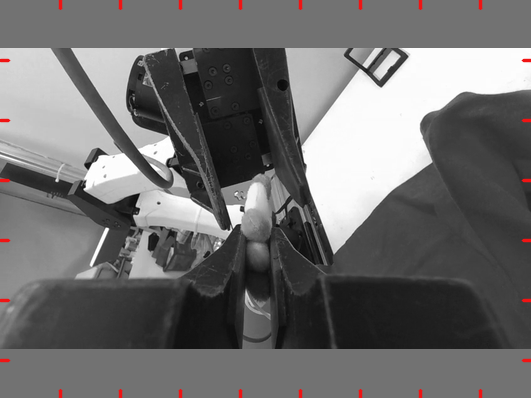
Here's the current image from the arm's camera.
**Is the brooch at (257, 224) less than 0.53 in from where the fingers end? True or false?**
False.

